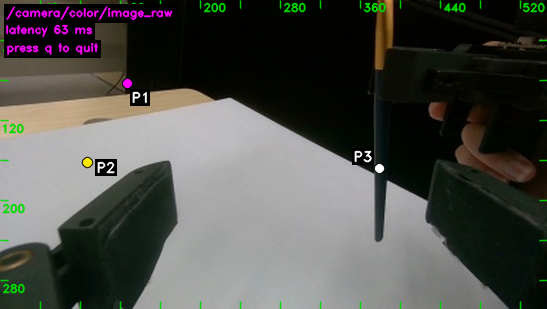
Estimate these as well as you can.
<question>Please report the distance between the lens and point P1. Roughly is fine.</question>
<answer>About 131 cm.</answer>
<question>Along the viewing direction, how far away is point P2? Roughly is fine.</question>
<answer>About 28 cm.</answer>
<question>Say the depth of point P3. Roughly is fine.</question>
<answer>About 15 cm.</answer>
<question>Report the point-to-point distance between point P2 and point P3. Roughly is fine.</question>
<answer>About 27 cm.</answer>
